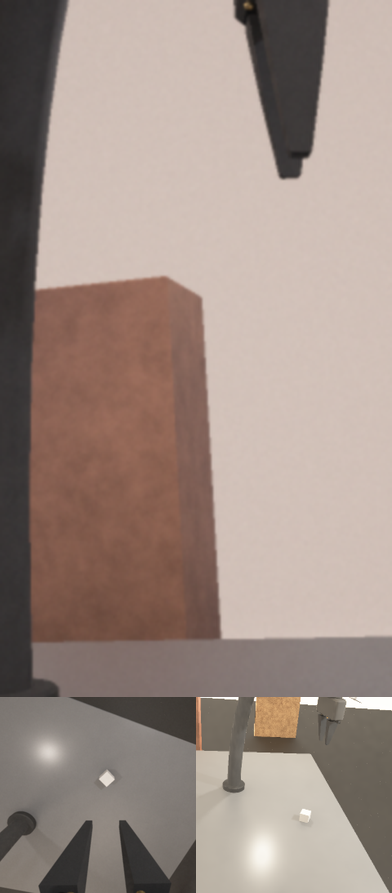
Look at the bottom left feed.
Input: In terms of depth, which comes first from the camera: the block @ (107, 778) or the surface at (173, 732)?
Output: The block @ (107, 778)
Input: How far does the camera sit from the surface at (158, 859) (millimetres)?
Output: ~564 mm
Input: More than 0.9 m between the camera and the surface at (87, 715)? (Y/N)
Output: N
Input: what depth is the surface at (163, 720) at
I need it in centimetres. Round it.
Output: ~108 cm
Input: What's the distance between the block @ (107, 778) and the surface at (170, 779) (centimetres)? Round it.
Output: ~21 cm
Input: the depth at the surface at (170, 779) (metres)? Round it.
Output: ~0.44 m
